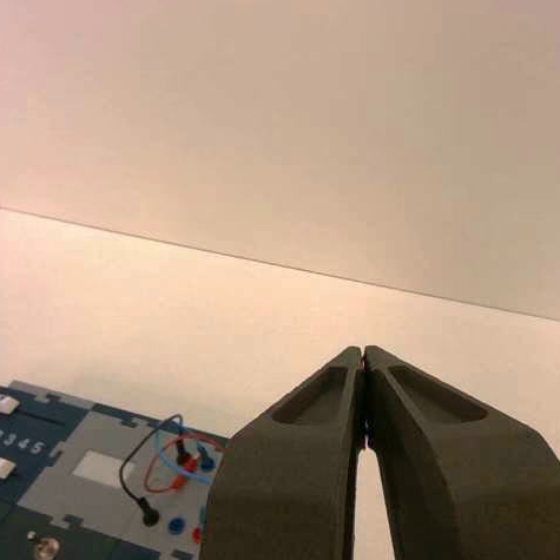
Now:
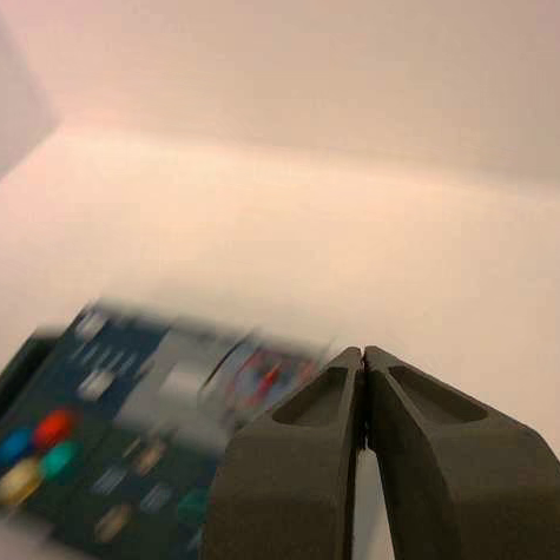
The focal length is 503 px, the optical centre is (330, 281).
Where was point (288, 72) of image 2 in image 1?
[230, 179]
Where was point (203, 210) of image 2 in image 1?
[134, 300]
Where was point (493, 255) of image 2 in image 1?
[412, 355]
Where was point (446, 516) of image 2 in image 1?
on the gripper
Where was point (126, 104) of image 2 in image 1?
[68, 194]
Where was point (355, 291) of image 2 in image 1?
[280, 385]
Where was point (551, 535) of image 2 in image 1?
on the gripper
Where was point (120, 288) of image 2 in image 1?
[36, 373]
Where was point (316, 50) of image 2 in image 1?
[257, 162]
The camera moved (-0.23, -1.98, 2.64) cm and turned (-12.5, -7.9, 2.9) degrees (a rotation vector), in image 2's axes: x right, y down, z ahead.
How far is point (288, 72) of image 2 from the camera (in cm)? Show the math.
In image 1: (230, 179)
Lens distortion: small
Corrected for the turn = (230, 179) rotated by (12.5, 7.9, -2.9) degrees = (288, 64)
Disparity in y = 64 − 72 = -8 px, too small to triangulate
Depth by eye ≈ 65.4 cm
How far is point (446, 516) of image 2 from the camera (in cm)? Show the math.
In image 1: it moves with the camera, so can't triangulate
Depth by eye ≈ 7.0 cm
